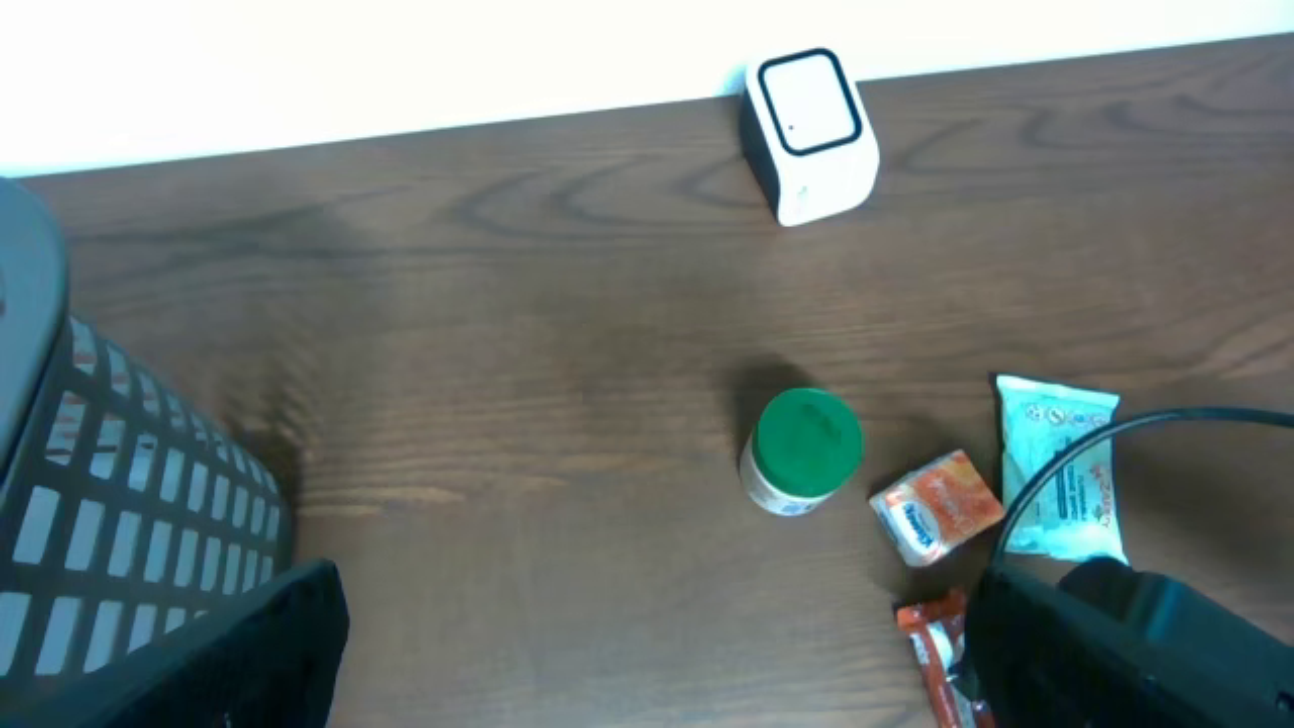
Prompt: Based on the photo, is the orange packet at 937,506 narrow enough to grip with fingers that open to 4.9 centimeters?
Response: No.

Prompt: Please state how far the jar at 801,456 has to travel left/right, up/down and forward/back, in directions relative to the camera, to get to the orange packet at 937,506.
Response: Right: 10.0 centimeters, down: 4.0 centimeters, forward: 3.6 centimeters.

